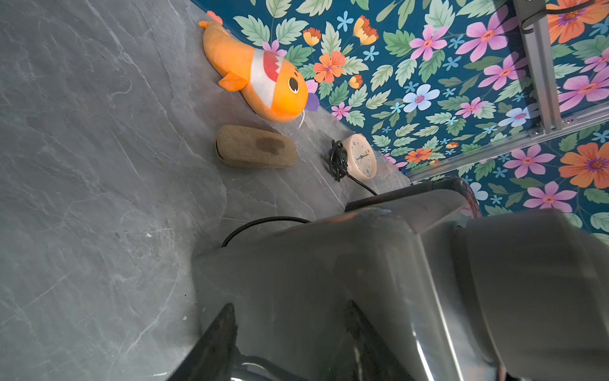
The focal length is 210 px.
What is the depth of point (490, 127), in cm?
65.7
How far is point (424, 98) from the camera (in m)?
0.586
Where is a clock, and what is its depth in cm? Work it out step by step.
Location: (360, 154)
Opposite edges: (356, 133), (364, 180)
Size in pixels = sqrt((364 - 356)^2 + (180 - 133)^2) = 48 px
Real size ≈ 13.1 cm
Distance from the camera = focal length * real size / size in pixels = 210 * 13.1 / 48 = 57.3 cm
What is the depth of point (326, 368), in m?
0.105
